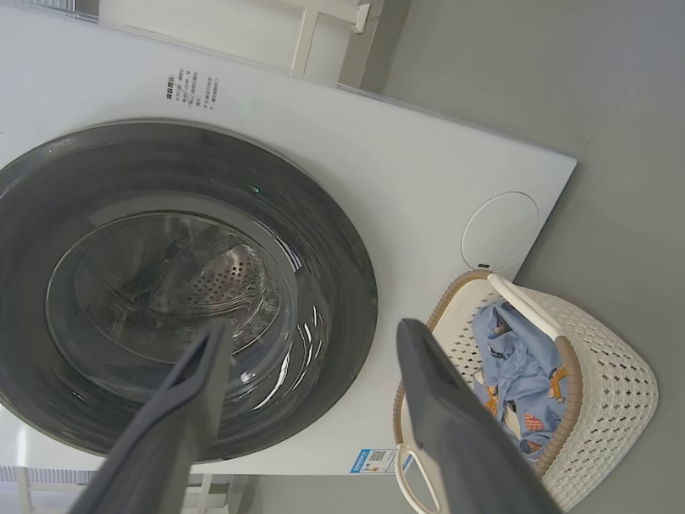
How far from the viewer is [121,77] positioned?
0.35 meters

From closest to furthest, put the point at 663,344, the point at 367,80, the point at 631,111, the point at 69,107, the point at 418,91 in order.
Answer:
the point at 69,107 < the point at 663,344 < the point at 631,111 < the point at 418,91 < the point at 367,80

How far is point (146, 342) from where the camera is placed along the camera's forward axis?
523 mm

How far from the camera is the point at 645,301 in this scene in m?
0.45

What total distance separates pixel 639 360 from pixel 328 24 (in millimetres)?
1068

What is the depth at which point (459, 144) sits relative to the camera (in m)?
0.47

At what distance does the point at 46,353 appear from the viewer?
1.479ft

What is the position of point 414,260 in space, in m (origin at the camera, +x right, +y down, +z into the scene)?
(0.087, 0.004, 0.525)

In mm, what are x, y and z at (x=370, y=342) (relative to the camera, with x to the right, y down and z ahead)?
(34, 106, 520)

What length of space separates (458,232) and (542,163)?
123 mm

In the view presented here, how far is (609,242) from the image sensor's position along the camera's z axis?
0.49 metres

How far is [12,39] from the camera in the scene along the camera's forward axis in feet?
1.01

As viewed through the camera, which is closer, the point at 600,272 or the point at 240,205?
the point at 240,205

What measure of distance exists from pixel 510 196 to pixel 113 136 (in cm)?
43.5

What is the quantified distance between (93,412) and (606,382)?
1.841 ft

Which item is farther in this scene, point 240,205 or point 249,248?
point 249,248

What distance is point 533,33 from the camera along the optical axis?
65.6cm

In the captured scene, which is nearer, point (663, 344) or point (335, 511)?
point (663, 344)

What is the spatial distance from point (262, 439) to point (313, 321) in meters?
0.21

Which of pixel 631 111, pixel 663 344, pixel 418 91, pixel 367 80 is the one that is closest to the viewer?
pixel 663 344

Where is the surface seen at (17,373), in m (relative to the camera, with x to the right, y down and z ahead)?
(-0.367, 0.132, 0.429)

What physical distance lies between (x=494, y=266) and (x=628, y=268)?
5.66 inches

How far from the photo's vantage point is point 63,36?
1.045ft
